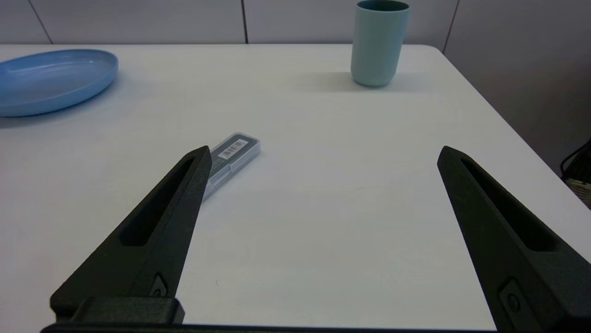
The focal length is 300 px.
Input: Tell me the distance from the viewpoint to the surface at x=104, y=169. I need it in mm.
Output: 332mm
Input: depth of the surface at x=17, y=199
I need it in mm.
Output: 303mm
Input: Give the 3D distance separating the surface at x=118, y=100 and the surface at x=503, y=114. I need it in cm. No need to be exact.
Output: 80cm
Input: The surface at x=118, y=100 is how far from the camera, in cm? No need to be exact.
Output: 45cm
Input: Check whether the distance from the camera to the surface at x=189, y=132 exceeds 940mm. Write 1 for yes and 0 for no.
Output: 0
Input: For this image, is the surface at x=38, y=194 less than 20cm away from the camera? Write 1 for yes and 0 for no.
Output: 0
